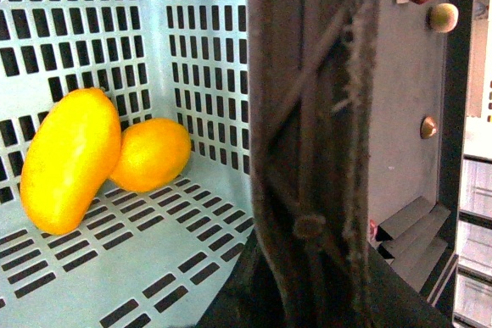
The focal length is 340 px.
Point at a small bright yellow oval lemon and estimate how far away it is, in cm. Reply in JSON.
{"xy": [152, 154], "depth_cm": 31.4}
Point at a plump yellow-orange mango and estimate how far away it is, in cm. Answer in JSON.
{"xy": [67, 161], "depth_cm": 26.5}
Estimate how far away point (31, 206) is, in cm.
26.1
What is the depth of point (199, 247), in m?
0.276
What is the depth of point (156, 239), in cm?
28.2
